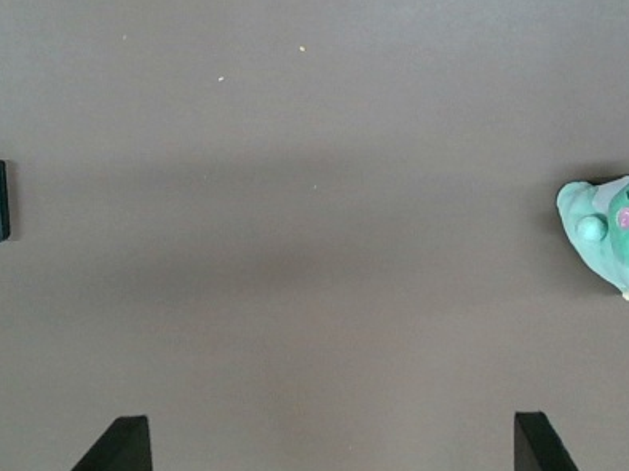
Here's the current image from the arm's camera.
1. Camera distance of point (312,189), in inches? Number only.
24.3
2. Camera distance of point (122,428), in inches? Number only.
5.9
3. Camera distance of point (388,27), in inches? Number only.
22.4
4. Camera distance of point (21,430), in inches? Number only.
28.6
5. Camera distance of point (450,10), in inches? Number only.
22.0
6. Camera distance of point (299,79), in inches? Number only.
23.2
